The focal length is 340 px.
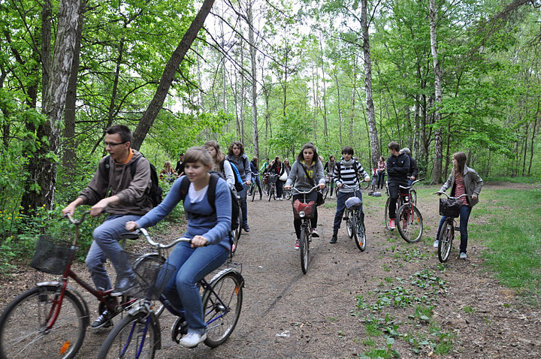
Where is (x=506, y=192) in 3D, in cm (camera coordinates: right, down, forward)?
(1095, 61, 1562)

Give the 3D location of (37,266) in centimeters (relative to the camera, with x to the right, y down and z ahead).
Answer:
(-178, 67, 257)

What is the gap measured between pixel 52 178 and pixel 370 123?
16.7 m

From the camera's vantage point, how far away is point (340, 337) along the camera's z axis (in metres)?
3.68

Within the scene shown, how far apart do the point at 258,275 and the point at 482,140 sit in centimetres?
1806

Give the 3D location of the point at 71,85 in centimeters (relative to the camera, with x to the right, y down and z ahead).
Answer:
(-550, -258, 930)

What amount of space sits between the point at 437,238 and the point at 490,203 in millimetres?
8297

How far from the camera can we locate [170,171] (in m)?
15.0

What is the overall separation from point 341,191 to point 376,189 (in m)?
13.3

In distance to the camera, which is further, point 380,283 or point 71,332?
point 380,283

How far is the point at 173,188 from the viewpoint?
3018mm

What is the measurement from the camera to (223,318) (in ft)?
11.1

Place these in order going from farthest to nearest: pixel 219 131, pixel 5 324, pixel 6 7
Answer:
pixel 219 131, pixel 6 7, pixel 5 324

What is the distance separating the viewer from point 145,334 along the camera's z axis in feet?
8.39

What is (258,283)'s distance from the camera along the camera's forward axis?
17.6 ft

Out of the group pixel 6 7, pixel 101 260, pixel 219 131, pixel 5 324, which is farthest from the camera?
pixel 219 131

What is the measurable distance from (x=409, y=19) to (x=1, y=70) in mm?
21496

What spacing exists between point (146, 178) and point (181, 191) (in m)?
0.56

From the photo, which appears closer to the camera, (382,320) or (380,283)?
(382,320)

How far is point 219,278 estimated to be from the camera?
3092mm

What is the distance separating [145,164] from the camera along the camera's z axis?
11.3 ft

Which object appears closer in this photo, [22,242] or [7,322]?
[7,322]

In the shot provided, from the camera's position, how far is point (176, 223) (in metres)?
9.30
